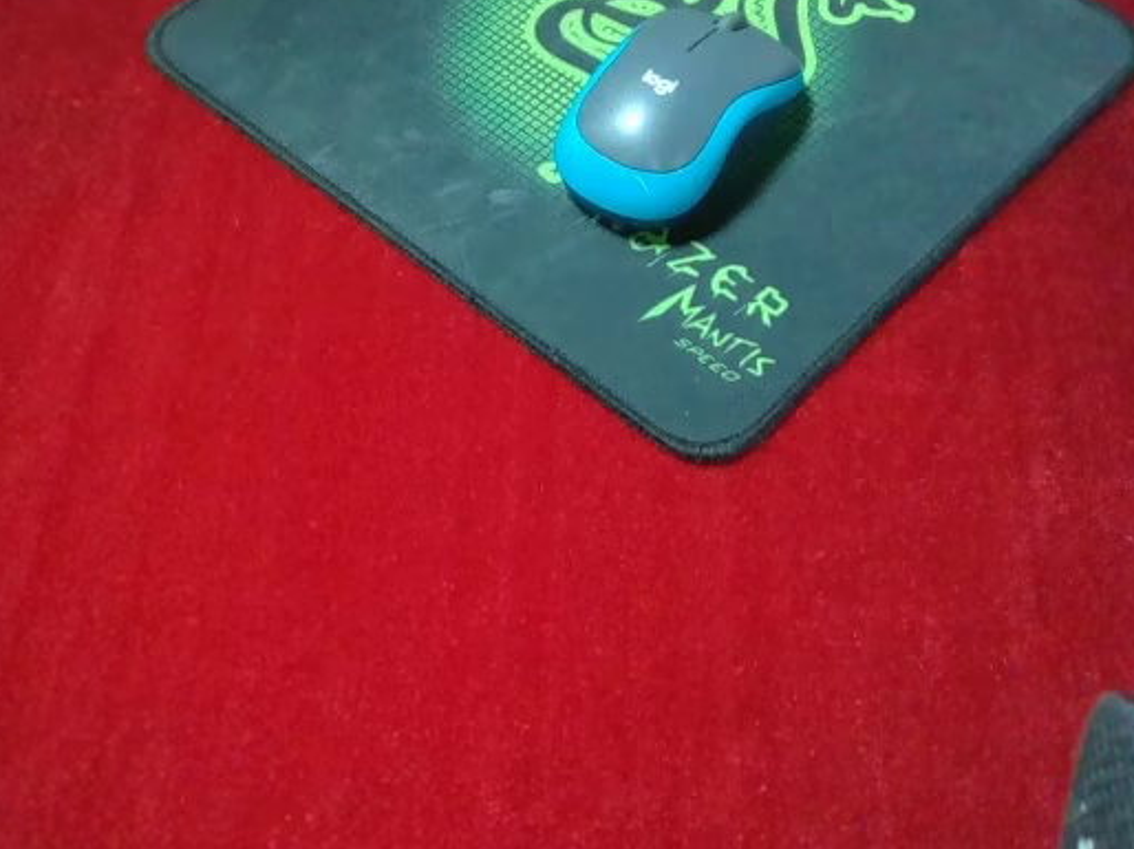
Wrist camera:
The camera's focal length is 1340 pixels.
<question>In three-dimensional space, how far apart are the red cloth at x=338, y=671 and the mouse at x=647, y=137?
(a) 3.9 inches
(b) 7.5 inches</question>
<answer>(b)</answer>
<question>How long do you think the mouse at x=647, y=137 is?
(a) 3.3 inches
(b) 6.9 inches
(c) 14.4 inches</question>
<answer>(a)</answer>
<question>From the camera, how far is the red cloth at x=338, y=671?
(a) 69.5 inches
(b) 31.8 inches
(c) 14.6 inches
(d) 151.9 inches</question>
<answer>(c)</answer>
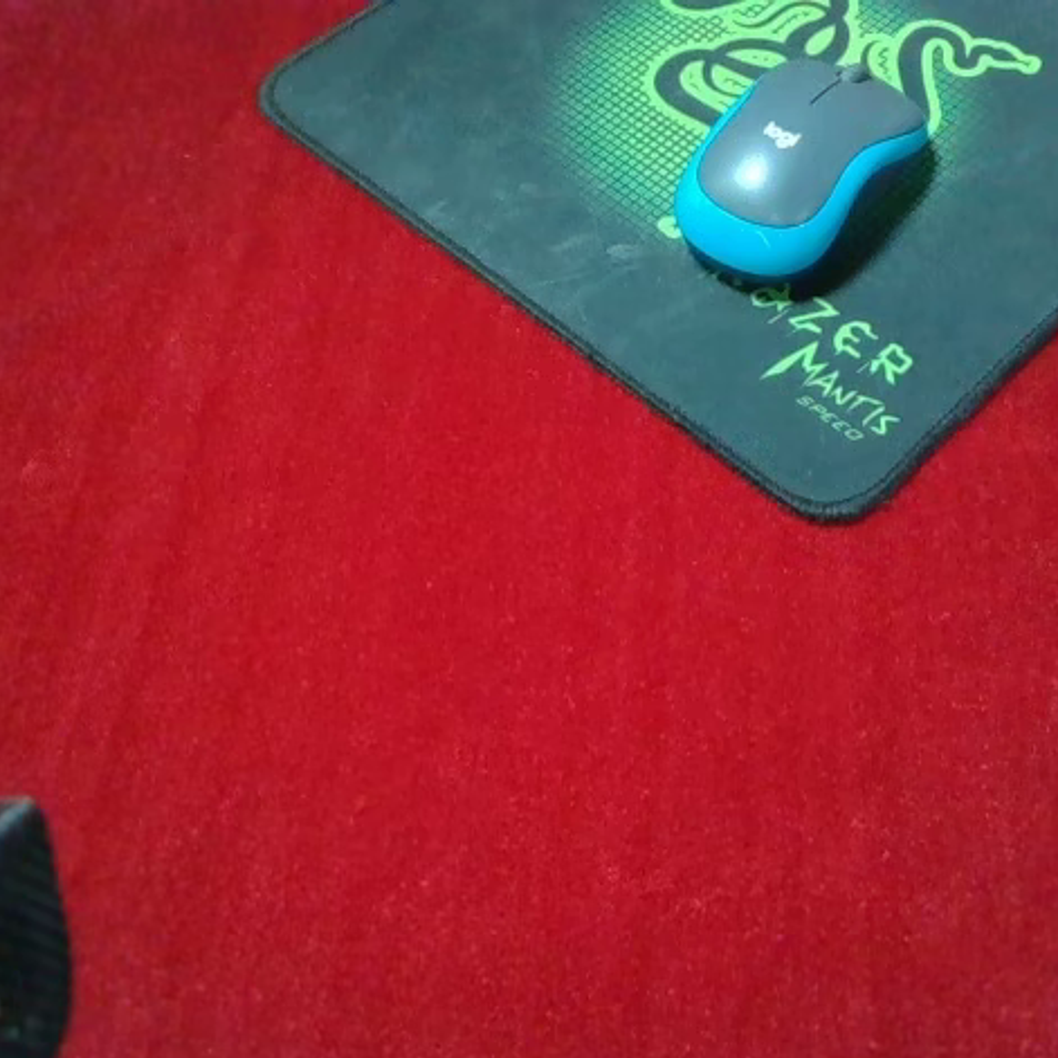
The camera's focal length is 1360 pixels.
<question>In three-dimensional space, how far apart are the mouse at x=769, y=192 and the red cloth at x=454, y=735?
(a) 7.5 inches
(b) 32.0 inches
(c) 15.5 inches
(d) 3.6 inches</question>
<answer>(a)</answer>
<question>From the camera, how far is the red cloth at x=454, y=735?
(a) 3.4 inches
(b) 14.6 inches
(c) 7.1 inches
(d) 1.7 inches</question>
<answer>(b)</answer>
